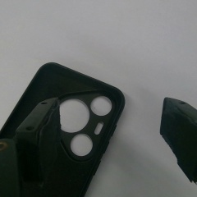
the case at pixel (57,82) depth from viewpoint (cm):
15.7
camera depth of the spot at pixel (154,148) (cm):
14.0
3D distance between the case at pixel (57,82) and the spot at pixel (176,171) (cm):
11.9
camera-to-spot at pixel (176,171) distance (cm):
13.4
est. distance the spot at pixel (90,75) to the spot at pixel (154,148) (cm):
8.2
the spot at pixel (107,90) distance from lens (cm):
15.3
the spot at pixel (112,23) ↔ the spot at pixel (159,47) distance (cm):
5.2
